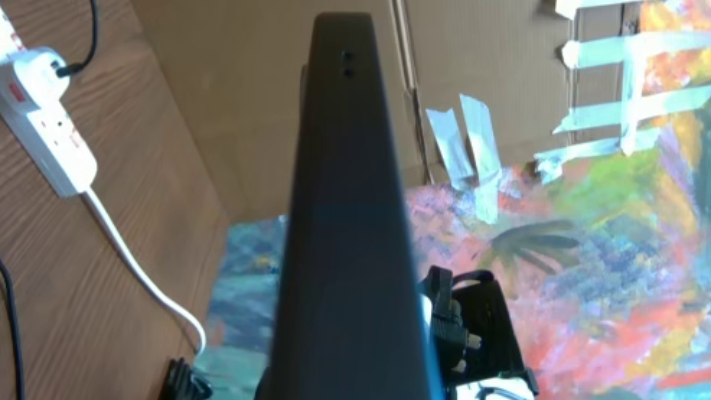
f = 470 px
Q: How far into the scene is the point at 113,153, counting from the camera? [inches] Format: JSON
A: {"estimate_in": 24.7}
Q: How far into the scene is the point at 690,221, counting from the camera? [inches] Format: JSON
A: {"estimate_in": 44.6}
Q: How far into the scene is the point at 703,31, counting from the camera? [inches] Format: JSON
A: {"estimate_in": 34.3}
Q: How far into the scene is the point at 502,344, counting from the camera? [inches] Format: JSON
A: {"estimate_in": 10.6}
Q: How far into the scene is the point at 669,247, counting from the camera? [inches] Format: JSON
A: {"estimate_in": 46.4}
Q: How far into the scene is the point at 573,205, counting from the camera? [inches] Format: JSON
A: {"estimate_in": 42.8}
